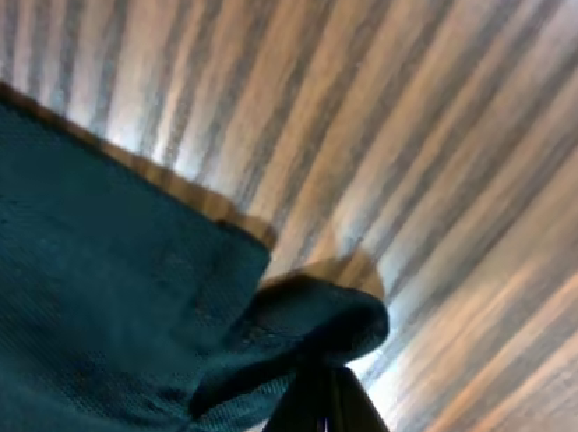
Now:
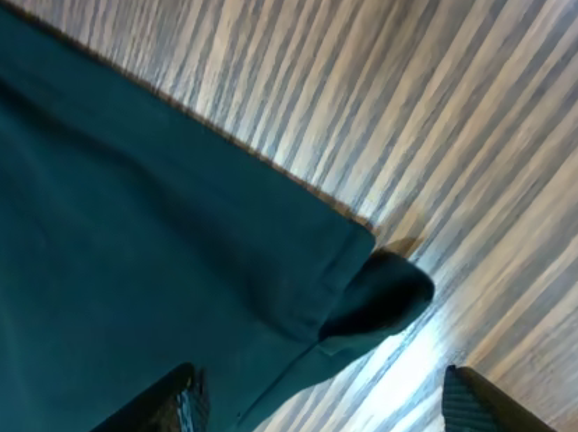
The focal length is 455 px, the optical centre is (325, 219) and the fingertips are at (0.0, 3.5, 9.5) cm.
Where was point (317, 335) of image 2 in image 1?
[187, 410]
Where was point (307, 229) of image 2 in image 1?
[140, 243]
